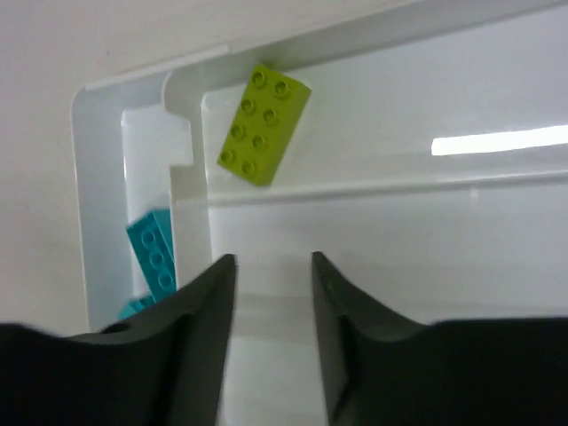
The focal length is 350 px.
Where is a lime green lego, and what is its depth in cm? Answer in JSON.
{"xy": [275, 98], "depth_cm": 19.6}
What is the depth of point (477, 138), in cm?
17.4
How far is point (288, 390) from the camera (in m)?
0.228
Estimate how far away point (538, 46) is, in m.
0.161
